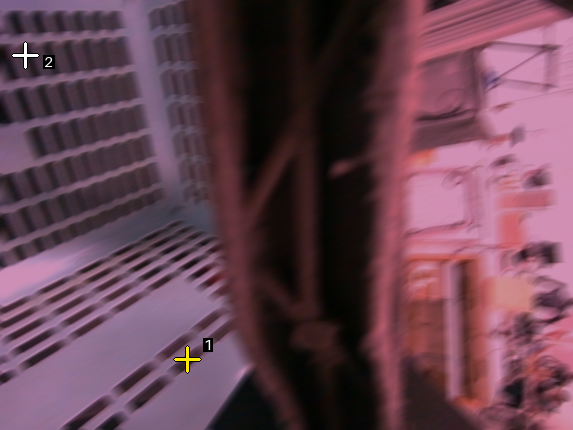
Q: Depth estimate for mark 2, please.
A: 0.243 m
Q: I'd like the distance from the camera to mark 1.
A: 0.225 m
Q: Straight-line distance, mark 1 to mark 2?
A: 0.234 m
